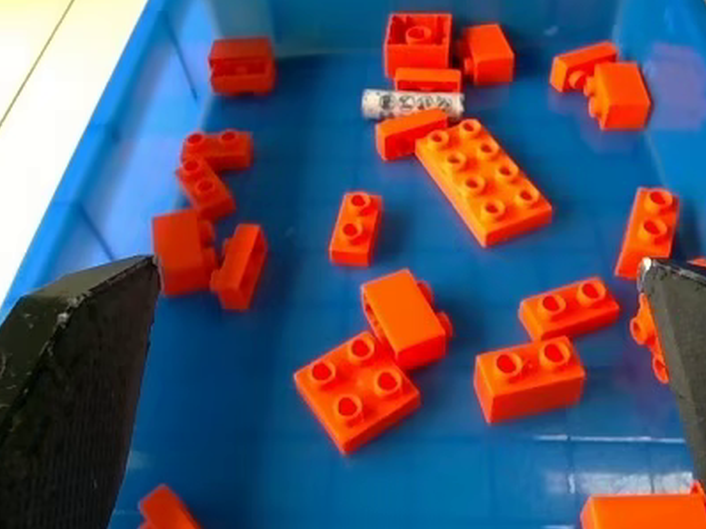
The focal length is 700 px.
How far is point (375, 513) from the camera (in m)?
0.203
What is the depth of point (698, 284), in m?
0.085
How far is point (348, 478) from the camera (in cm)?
21.1
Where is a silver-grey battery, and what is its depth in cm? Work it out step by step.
Location: (380, 103)
Opposite edges: (360, 104), (463, 104)
Size in pixels = 463 - 360 = 103 px
Actual size: about 4.5 cm
Distance = focal length * actual size / size in pixels = 700 * 4.5 / 103 = 30.6 cm
